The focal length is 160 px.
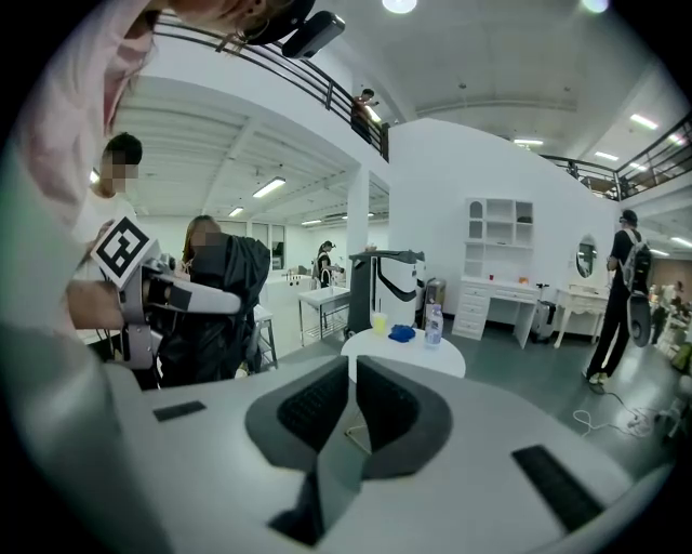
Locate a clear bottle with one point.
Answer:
[434, 321]

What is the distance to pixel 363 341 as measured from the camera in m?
0.715

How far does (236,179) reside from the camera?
9.091ft

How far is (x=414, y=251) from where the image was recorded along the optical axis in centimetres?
274.9

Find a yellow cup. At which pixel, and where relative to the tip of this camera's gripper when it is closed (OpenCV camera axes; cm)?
(377,321), offset (14.3, 17.5, 66.8)

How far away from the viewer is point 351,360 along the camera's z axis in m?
0.579

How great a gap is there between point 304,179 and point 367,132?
5.340 feet

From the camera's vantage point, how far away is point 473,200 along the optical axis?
1.888 meters

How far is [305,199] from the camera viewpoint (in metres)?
4.515

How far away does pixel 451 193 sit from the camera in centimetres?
223.1

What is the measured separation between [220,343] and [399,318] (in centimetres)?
161.0

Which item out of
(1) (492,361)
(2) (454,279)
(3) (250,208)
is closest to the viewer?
(1) (492,361)

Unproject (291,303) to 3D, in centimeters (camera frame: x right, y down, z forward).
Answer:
(-152.6, 73.8, 409.0)

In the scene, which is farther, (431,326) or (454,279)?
(454,279)

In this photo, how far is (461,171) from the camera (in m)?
2.070

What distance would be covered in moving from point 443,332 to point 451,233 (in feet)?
5.025

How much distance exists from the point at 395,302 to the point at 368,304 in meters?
0.301

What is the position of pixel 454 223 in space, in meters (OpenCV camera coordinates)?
(1.656, -0.820, 2.271)

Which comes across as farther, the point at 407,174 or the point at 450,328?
the point at 407,174
